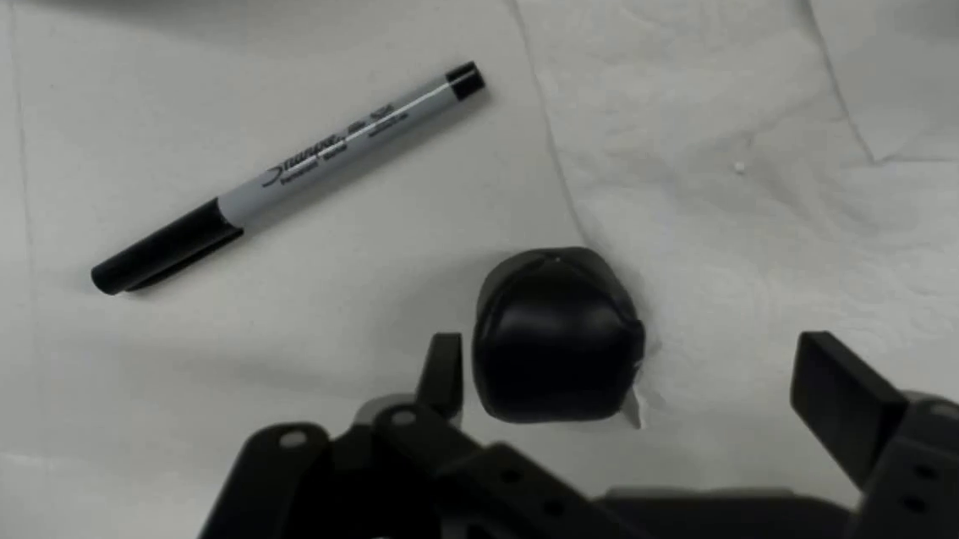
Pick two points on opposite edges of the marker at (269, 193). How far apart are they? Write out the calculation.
Physical size ≈ 13.9 cm
Edges: (101, 289), (480, 74)
Size in the image = √((480 - 101)² + (289 - 74)²) = 436 px
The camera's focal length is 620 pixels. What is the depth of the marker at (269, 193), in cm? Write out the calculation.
Distance = focal length × physical size / size in the image = 620 × 13.9 / 436 = 19.8 cm
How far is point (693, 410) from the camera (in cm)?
24.6
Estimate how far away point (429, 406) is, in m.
0.122
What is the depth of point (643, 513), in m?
0.092
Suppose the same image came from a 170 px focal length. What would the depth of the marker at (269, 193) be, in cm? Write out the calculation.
Distance = focal length × physical size / size in the image = 170 × 13.9 / 436 = 5.4 cm
